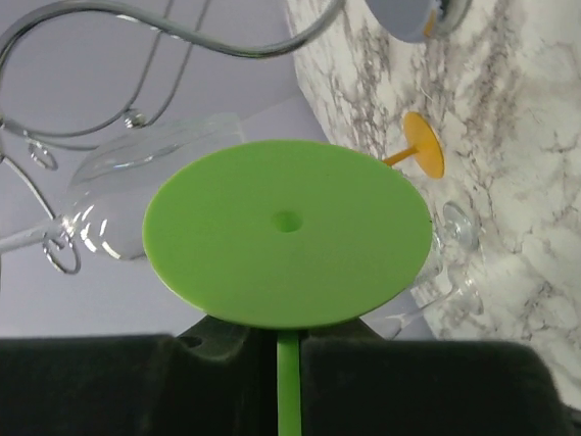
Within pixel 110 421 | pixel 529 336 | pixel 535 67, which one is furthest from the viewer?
pixel 529 336

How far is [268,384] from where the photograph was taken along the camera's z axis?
0.300 ft

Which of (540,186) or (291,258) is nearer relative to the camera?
(291,258)

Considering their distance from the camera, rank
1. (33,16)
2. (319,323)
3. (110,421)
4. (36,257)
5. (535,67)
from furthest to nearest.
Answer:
(36,257) → (33,16) → (535,67) → (319,323) → (110,421)

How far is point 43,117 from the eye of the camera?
2.505ft

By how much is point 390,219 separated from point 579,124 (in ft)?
0.55

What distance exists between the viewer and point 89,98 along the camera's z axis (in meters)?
0.77

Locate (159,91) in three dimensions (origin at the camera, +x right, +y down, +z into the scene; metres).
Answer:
(-0.268, -0.260, 0.828)

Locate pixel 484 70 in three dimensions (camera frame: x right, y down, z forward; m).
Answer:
(0.128, -0.097, 0.255)

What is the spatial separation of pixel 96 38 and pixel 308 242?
0.72 m

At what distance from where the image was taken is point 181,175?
0.12 m

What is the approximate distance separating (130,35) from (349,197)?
2.330 ft

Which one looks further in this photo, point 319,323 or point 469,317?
point 469,317

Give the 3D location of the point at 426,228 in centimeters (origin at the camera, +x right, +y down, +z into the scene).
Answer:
(3.4, 0.3, 9.8)

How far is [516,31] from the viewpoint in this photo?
0.21m

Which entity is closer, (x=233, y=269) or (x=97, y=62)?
(x=233, y=269)

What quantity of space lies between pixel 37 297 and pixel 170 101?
0.57m

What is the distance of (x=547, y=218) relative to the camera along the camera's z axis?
0.858 ft

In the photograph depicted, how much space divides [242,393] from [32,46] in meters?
0.75

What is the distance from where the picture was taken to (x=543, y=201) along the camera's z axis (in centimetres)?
25.9

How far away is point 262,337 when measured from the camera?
0.283 ft

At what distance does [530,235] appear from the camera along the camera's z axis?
292 millimetres

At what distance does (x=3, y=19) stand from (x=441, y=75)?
0.61 m
